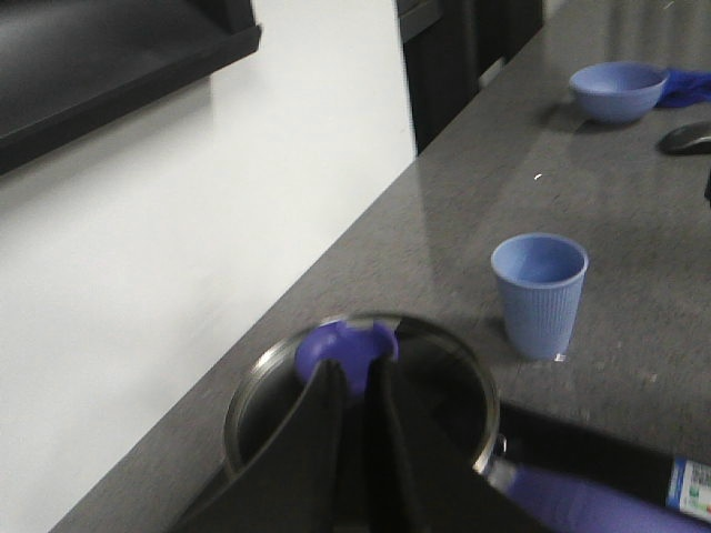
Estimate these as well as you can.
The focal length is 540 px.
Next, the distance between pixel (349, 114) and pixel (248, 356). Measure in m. Roughly 0.354m.
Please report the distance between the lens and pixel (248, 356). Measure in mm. It's 596mm away.
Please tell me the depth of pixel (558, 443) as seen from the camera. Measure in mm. Maybe 452mm.
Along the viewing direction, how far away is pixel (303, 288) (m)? Maybe 0.682m.
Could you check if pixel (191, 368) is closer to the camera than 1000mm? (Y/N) Y
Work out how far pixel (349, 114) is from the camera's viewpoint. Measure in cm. About 74.8cm.
